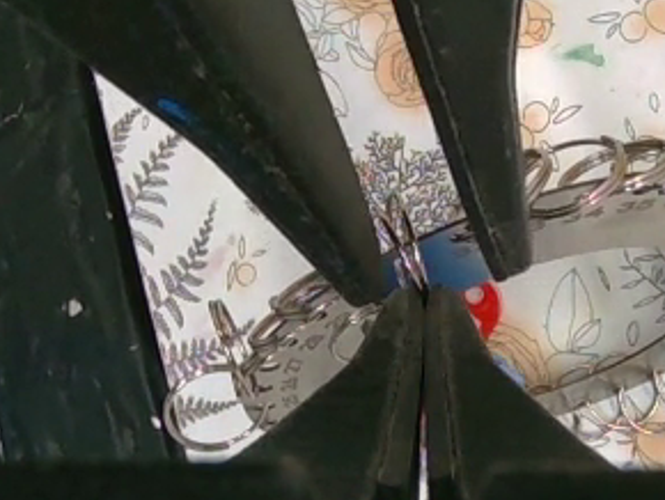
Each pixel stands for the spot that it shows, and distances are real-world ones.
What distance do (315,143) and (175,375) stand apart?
0.217 metres

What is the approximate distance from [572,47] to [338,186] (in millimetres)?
185

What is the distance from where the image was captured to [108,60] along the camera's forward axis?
94mm

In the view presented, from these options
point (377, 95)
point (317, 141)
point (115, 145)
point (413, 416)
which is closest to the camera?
point (413, 416)

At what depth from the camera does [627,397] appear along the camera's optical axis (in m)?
0.268

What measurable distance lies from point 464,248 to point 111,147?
209 millimetres

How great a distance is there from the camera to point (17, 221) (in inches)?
13.70

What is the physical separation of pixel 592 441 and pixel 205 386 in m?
0.130

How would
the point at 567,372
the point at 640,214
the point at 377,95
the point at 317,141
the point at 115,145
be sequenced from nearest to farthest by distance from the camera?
the point at 317,141
the point at 640,214
the point at 567,372
the point at 377,95
the point at 115,145

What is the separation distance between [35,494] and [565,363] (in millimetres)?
255

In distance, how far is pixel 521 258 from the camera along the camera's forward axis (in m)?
0.126

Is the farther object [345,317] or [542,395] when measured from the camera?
[542,395]

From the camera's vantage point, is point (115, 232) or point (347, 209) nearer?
point (347, 209)

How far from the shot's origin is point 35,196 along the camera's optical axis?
0.346m

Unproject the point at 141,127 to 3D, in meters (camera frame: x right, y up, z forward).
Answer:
(-0.068, 0.044, 0.331)

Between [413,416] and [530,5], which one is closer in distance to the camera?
[413,416]

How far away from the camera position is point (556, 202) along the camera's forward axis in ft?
0.508

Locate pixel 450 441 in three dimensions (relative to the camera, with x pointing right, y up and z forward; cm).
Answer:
(1.1, -1.8, 8.4)

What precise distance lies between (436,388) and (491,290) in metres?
0.188

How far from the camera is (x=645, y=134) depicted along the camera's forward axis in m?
0.270

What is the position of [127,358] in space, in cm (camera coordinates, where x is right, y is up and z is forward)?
(-7.1, -3.8, 33.0)

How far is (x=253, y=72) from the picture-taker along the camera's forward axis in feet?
0.333

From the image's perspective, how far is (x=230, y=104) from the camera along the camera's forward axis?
0.331ft
